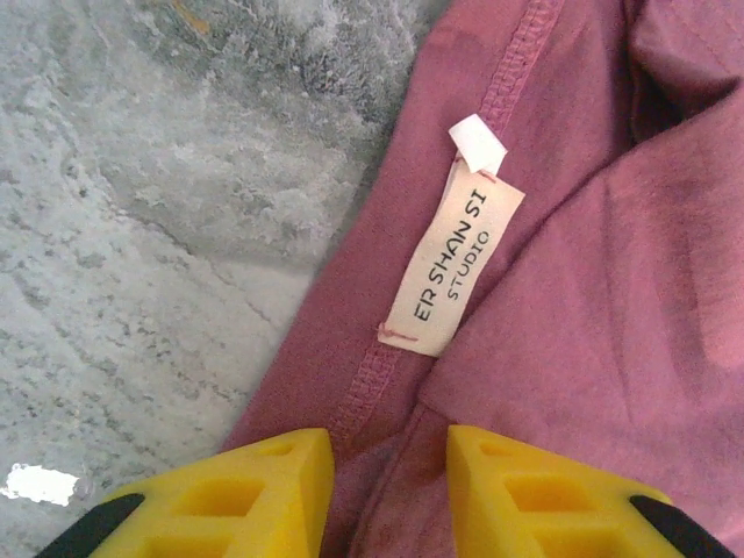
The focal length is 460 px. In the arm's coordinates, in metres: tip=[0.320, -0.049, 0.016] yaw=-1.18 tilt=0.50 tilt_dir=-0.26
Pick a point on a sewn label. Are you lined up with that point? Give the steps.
Sewn label: at (453, 267)
Going straight down, the gripper lands at: (380, 446)
Gap right in the image ~ 0.016 m
Gap up in the image ~ 0.038 m
Image right, in the arm's axes = (cos(yaw), sin(yaw)) = (cos(-1.18), sin(-1.18)) = (0.381, -0.925)
Image up, in the arm's axes = (-sin(yaw), cos(yaw)) = (0.925, 0.381)
Move = gap right * image right + gap up * image up = 0.016 * (0.381, -0.925) + 0.038 * (0.925, 0.381) = (0.041, 0.000) m
Target = tip + move = (0.320, -0.049) + (0.041, 0.000) = (0.361, -0.049) m
Distance to move = sqrt(0.041**2 + 0.000**2) = 0.041 m
Lined up (within 0.02 m)? 0.041 >= 0.02, so no
